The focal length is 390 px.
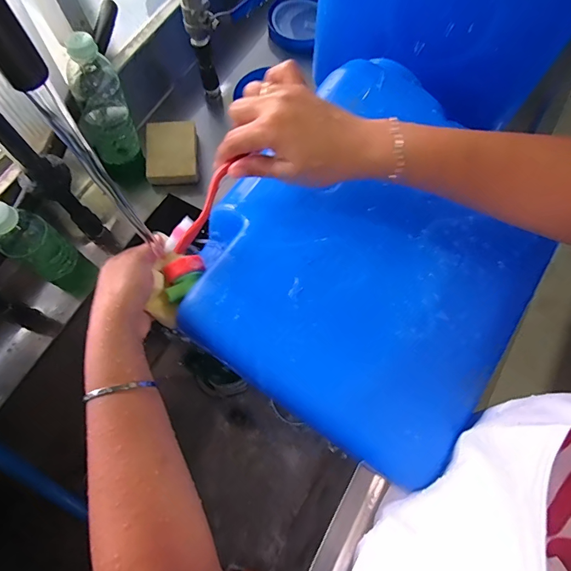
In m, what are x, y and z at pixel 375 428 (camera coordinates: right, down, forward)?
(0.075, 0.120, 0.330)

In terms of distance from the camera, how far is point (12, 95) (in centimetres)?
49.1

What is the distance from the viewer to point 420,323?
352mm

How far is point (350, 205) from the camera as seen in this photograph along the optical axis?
38.4 centimetres

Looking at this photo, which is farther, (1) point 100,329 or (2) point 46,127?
(2) point 46,127

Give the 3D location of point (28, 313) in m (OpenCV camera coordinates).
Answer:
(-0.359, 0.039, 0.549)

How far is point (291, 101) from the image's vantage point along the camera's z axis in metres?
0.316

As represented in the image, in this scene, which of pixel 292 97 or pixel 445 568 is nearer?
pixel 445 568

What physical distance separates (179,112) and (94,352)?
1.868ft

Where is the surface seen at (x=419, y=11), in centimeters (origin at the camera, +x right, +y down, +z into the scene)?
(16.3, -33.3, 47.8)

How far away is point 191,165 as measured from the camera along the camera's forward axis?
0.606 meters

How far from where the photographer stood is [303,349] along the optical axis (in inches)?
13.62

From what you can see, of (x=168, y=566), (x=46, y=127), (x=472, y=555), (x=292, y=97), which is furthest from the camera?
(x=46, y=127)

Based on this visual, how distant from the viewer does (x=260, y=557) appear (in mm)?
732

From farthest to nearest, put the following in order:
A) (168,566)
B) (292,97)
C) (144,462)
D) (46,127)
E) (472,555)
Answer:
(46,127) > (292,97) > (144,462) > (168,566) > (472,555)

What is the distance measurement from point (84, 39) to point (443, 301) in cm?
48.4

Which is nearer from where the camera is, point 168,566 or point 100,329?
point 168,566

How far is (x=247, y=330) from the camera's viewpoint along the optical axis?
0.352m

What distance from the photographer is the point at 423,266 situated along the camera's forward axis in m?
0.369

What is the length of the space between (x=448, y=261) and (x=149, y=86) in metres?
0.558

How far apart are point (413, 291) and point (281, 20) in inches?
24.38

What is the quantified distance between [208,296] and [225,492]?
597 mm

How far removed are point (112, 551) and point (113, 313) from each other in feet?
0.554
